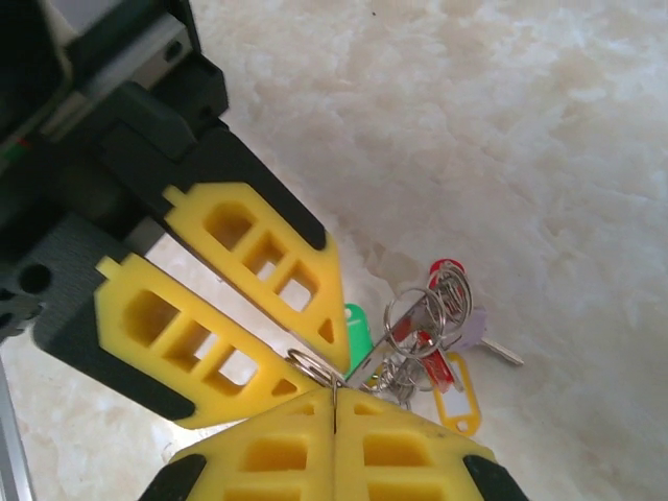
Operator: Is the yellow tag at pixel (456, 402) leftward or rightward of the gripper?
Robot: right
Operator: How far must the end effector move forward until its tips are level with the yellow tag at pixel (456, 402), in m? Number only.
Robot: 0.107
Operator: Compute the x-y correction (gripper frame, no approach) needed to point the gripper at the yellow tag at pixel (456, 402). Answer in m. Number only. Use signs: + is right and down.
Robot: (0.071, 0.108)
